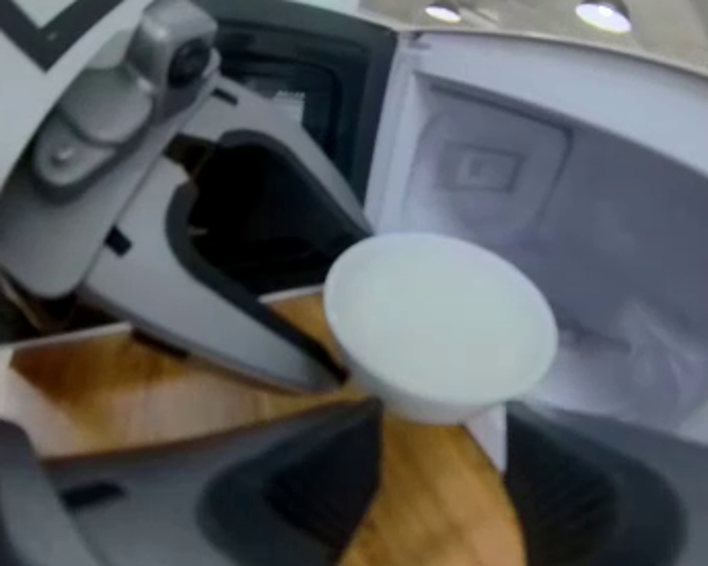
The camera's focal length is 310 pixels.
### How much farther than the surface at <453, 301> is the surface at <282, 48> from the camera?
I'd say 49 millimetres.

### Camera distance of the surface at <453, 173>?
Around 312 millimetres.

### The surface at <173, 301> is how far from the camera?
The surface at <173, 301> sits about 90 millimetres away.

